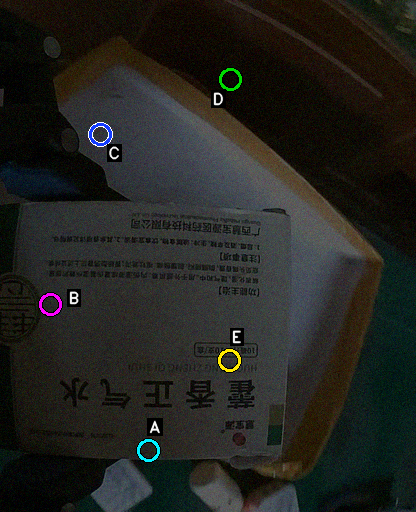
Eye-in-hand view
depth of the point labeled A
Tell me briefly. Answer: 0.078 m.
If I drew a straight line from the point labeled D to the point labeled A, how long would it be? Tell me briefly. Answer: Best guess: 1.077 m.
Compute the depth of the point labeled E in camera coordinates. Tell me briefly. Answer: It's about 0.085 m away.
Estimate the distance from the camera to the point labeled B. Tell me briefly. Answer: Depth: 0.079 m.
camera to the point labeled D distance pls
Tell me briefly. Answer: It's roughly 0.965 m from the lens.
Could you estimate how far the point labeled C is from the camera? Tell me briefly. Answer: Approximately 0.246 m.
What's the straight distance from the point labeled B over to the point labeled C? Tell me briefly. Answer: Around 0.203 m.
